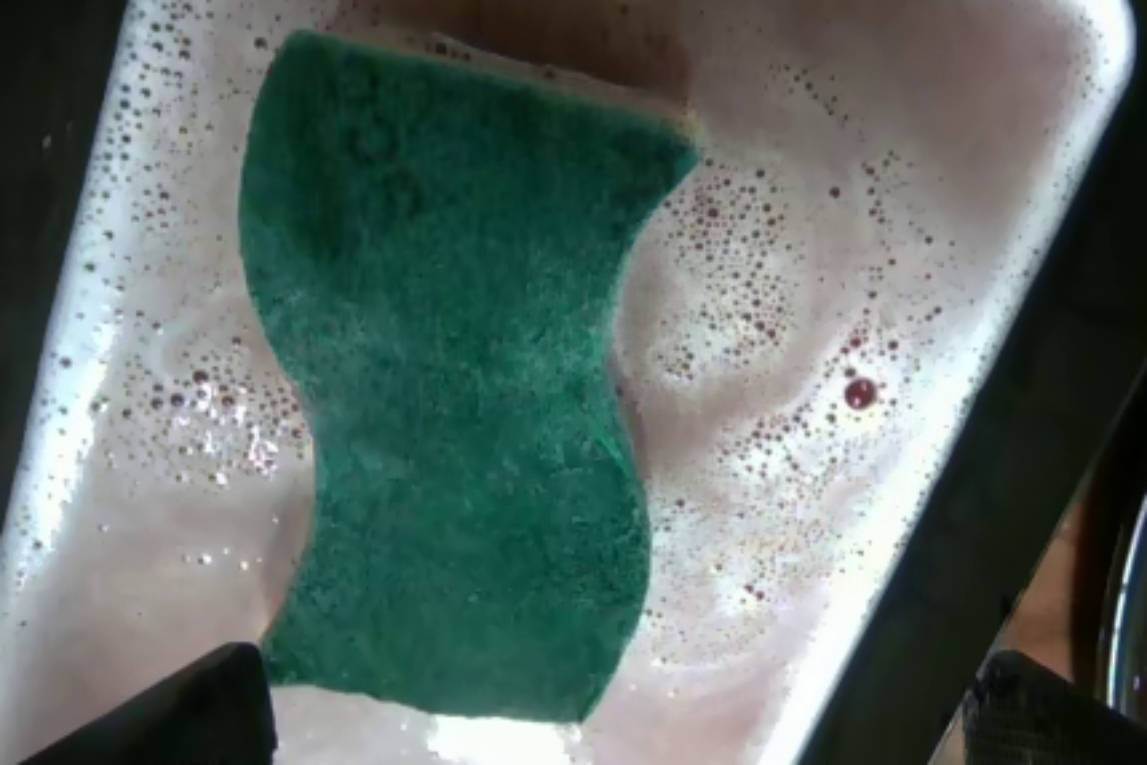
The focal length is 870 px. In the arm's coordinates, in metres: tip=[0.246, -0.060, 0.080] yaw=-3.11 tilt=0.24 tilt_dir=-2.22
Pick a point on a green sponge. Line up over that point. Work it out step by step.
Green sponge: at (461, 386)
Spot straight below the gripper: (558, 484)
Offset right in the picture ≈ -0.016 m
Offset up in the picture ≈ 0.018 m
Picture right, in the arm's axes = (cos(yaw), sin(yaw)) = (cos(-3.11), sin(-3.11)) = (-1.000, -0.032)
Picture up, in the arm's axes = (-sin(yaw), cos(yaw)) = (0.032, -1.000)
Move = offset right × picture right + offset up × picture up = -0.016 × (-1.000, -0.032) + 0.018 × (0.032, -1.000) = (0.017, -0.017) m
Goal = tip + move = (0.246, -0.060) + (0.017, -0.017) = (0.263, -0.077) m
Distance to move = √(0.017² + (-0.017)²) = 0.024 m
Lined up before the move (within 0.02 m)? 0.024 ≥ 0.02, so no
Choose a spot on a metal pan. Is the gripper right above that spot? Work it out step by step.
Metal pan: at (1017, 440)
Spot straight below the gripper: (558, 484)
Offset right in the picture ≈ 0.103 m
Offset up in the picture ≈ -0.003 m
Picture right, in the arm's axes = (cos(yaw), sin(yaw)) = (cos(-3.11), sin(-3.11)) = (-1.000, -0.032)
Picture up, in the arm's axes = (-sin(yaw), cos(yaw)) = (0.032, -1.000)
Move = offset right × picture right + offset up × picture up = 0.103 × (-1.000, -0.032) + (-0.003) × (0.032, -1.000) = (-0.103, 0.000) m
Goal = tip + move = (0.246, -0.060) + (-0.103, 0.000) = (0.143, -0.060) m
Distance to move = √((-0.103)² + 0.000²) = 0.103 m
Lined up (within 0.02 m)? 0.103 ≥ 0.02, so no
